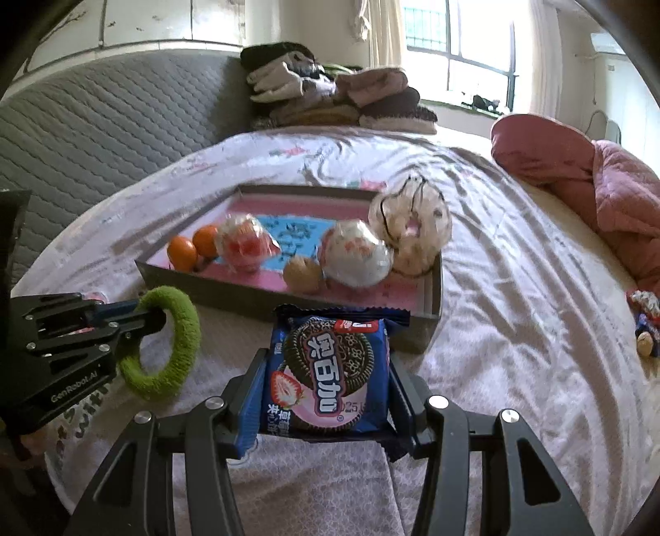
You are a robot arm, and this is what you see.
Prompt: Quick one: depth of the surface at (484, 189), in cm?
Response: 41

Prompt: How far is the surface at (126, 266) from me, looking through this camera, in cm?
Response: 27

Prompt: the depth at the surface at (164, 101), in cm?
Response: 62

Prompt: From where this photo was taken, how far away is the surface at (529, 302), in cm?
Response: 19

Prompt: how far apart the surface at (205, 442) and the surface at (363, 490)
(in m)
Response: 0.10

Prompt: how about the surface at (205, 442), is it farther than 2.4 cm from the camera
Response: yes

